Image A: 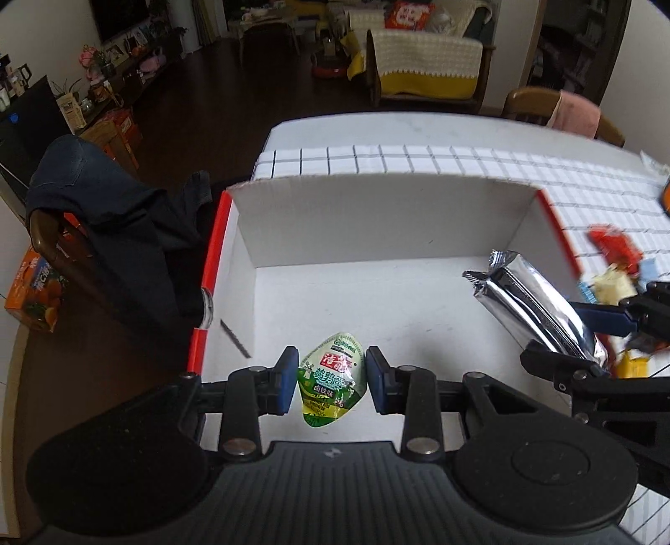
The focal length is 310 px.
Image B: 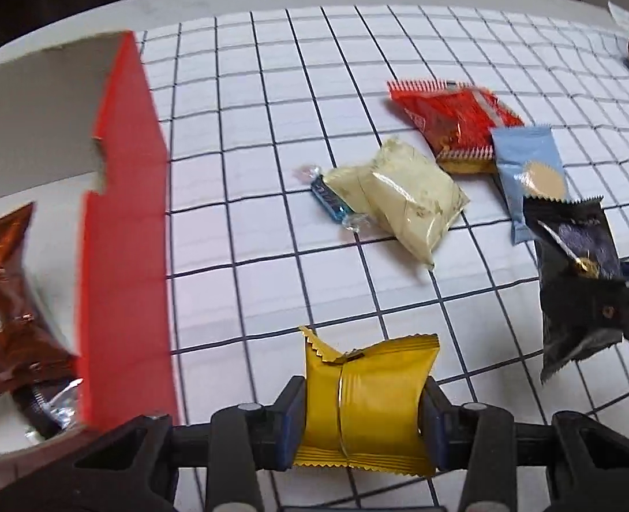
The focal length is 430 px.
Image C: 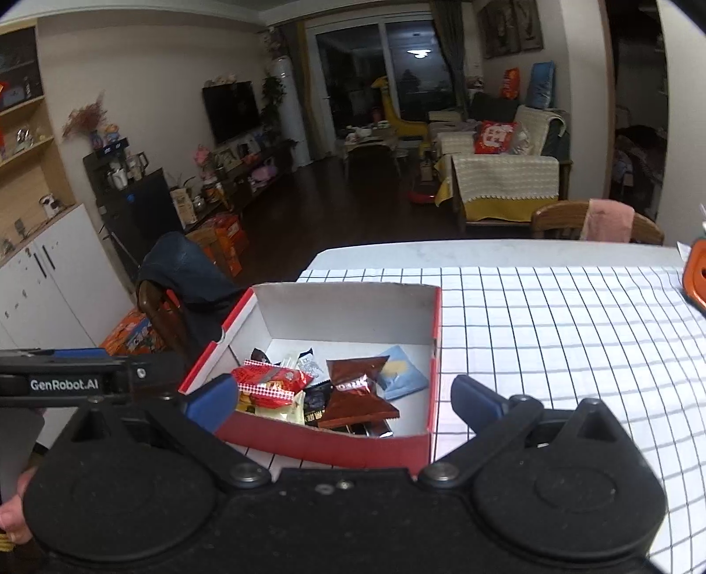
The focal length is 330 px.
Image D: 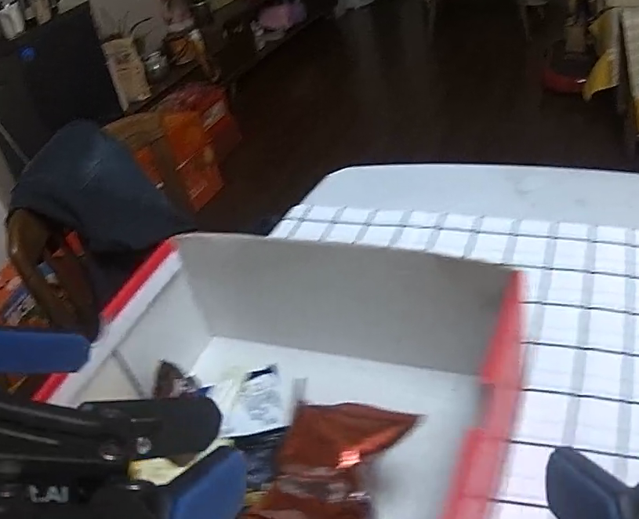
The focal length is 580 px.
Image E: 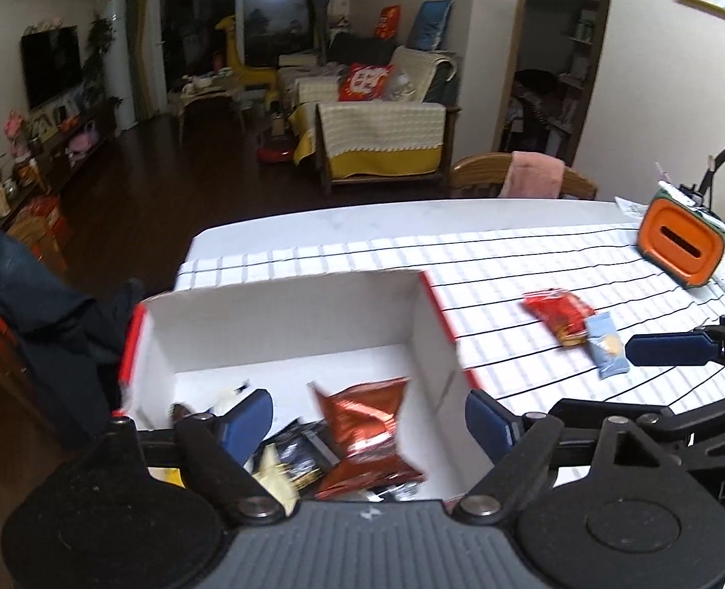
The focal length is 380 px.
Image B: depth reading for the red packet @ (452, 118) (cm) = 28.0
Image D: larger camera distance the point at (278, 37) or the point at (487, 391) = point at (278, 37)
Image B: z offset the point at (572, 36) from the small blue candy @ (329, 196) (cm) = 17.2
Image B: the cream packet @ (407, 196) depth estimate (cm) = 23.7
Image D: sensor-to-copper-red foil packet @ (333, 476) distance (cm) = 29.3
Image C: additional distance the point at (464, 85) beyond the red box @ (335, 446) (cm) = 349.0
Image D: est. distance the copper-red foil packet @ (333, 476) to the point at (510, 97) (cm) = 255.5
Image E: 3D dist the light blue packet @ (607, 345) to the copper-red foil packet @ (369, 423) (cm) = 32.6
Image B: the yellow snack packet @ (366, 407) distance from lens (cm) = 13.4
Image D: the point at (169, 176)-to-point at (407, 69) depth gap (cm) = 193.9
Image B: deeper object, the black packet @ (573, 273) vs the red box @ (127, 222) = red box
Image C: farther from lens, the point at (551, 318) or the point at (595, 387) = point at (551, 318)
